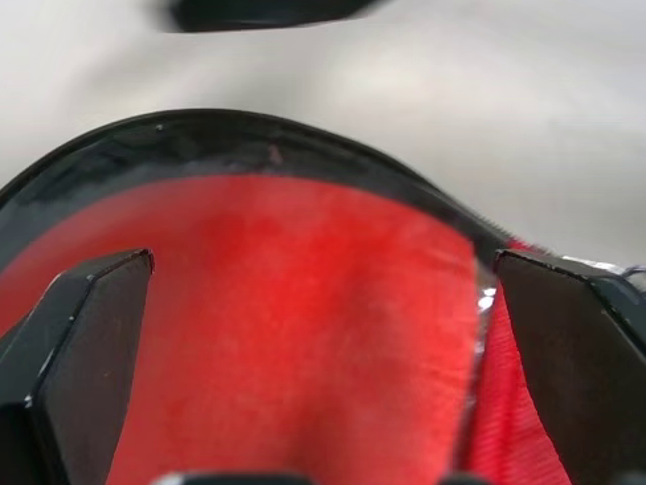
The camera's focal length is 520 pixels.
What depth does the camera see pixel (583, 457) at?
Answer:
7.7 cm.
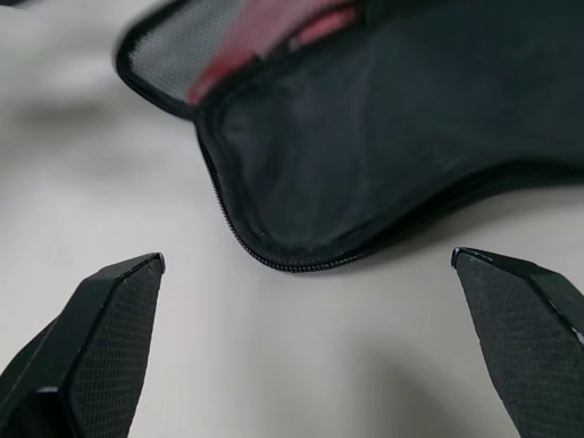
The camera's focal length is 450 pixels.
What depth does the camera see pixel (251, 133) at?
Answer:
21.4 cm.
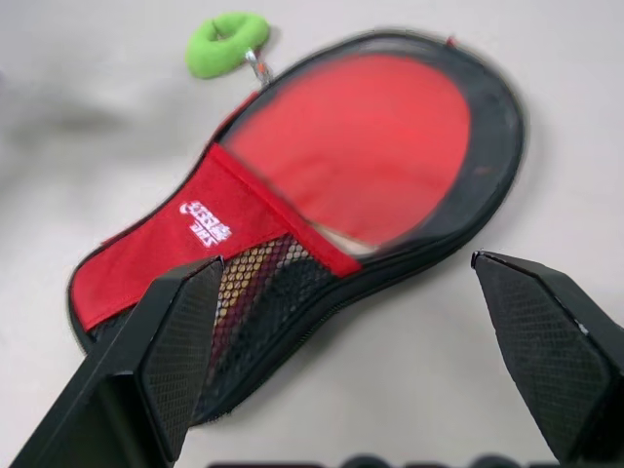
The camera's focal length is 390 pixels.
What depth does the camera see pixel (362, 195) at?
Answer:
18.1 cm.
